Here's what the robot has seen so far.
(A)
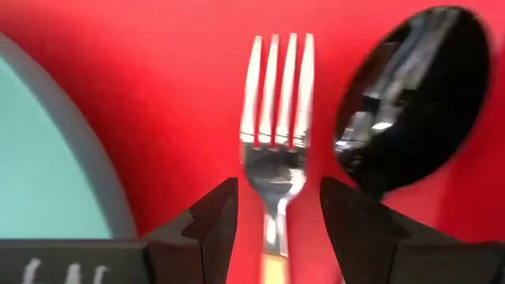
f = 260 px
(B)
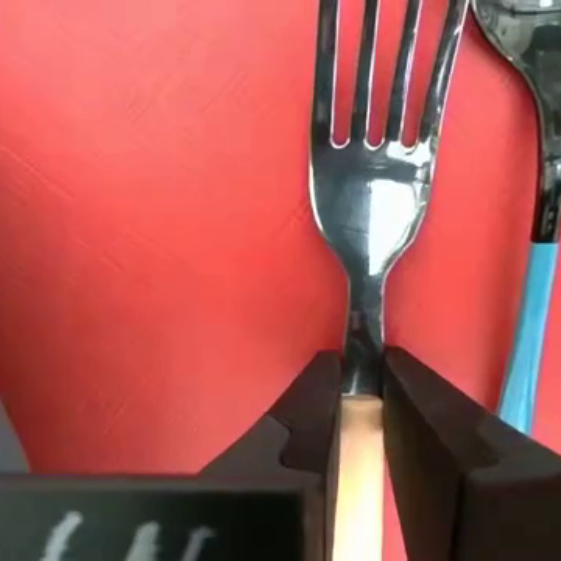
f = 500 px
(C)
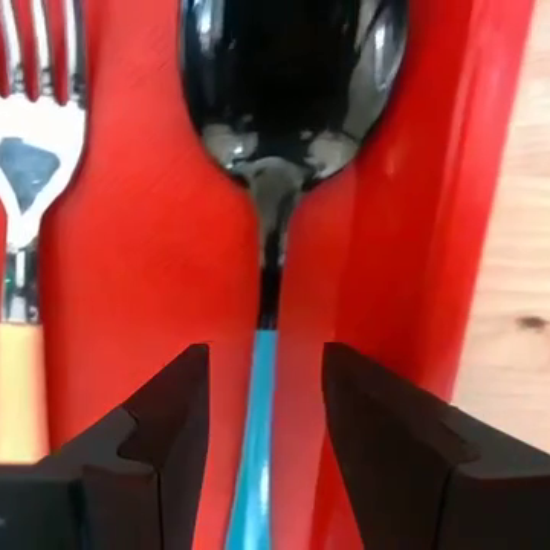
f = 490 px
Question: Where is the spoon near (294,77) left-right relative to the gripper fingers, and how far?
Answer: right by 0.4 centimeters

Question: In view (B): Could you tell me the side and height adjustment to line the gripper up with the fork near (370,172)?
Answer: right by 0.2 centimeters, up by 4.2 centimeters

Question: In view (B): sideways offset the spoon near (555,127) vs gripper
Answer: right by 3.5 centimeters

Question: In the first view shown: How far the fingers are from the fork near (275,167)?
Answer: 0.9 centimeters

